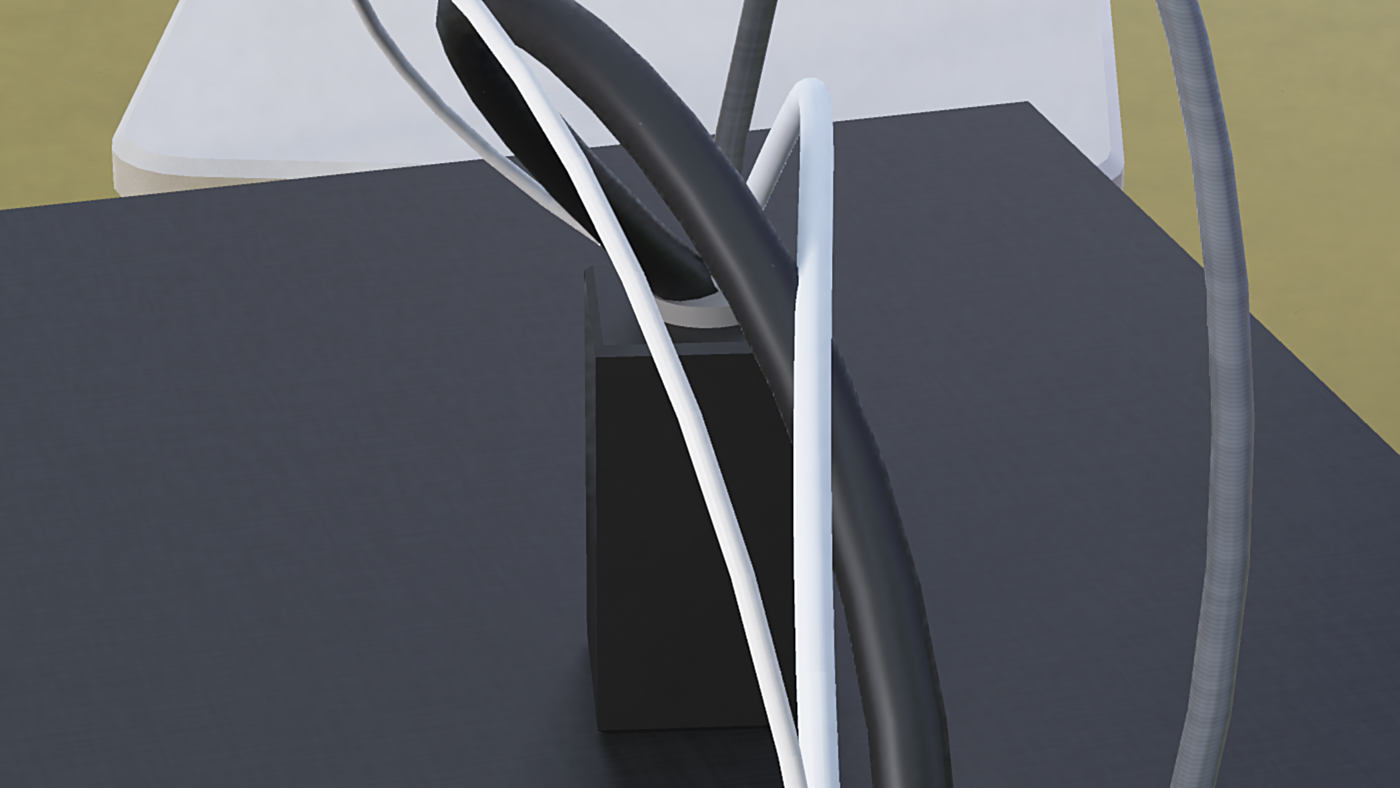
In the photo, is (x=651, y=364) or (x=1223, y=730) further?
(x=651, y=364)

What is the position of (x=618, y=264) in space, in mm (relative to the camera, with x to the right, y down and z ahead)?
(-12, -19, 658)

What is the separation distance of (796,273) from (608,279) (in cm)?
28.7

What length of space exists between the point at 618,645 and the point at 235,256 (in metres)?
0.314

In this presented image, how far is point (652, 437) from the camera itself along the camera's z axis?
100.2 centimetres

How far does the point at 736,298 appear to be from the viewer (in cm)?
74.3

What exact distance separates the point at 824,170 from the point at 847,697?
0.296m

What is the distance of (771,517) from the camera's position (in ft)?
3.323

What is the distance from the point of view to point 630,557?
1.014 m

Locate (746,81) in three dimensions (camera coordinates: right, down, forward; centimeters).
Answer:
(1.0, -7.0, 99.6)

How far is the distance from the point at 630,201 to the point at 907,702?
287 mm

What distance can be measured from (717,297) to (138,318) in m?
0.298

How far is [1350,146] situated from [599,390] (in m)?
2.246

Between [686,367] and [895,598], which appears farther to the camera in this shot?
[686,367]

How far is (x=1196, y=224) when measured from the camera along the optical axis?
119.90 inches

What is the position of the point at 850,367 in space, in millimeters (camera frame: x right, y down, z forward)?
(42, -7, 1227)

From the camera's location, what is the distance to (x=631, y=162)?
136.7cm

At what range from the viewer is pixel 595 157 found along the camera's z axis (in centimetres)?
96.8

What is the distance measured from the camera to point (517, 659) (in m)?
1.069

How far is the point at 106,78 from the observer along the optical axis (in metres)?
3.298

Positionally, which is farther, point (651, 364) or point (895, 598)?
point (651, 364)
